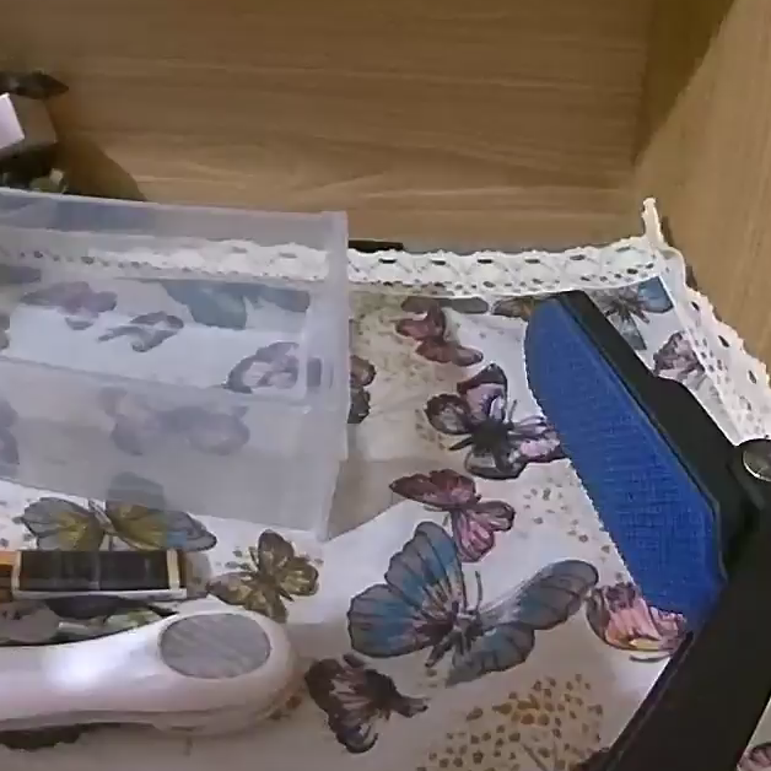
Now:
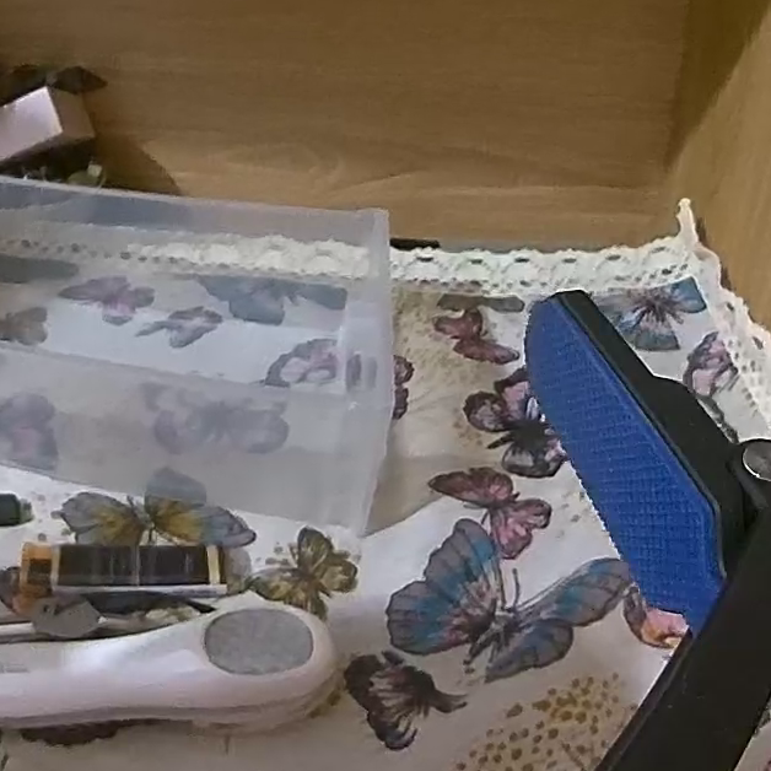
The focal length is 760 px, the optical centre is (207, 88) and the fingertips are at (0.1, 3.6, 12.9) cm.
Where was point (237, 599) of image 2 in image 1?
[197, 603]
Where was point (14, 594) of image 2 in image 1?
out of view
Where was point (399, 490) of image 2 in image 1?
[360, 493]
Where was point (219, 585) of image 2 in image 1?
[179, 589]
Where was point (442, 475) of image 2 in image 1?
[404, 478]
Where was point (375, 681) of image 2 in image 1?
[335, 685]
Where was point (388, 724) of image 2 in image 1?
[349, 728]
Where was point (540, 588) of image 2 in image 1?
[503, 591]
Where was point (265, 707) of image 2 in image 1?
[225, 711]
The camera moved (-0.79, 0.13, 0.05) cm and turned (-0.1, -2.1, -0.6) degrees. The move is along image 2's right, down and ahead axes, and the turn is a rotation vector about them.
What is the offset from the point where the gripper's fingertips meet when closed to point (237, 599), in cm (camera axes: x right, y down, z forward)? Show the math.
Same point in image 1: (197, 603)
Lens distortion: too large to triangulate
Depth by eye: about 23.8 cm
Right of the camera: about 1.1 cm
Down from the camera: about 19.1 cm
Offset = (right, down, depth) - fingertips = (1.1, 19.1, 23.8) - (0.1, 3.6, 12.9) = (1.0, 15.5, 10.9) cm
Is that point where the fingertips would close? no
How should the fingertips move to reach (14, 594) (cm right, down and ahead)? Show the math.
Same point in image 1: out of view, so can't triangulate
Depth by eye: about 23.4 cm
Right of the camera: about -7.3 cm
Down from the camera: about 19.1 cm
Offset = (right, down, depth) - fingertips = (-7.3, 19.1, 23.4) - (0.1, 3.6, 12.9) = (-7.4, 15.5, 10.5) cm
Is that point where the fingertips would close? no
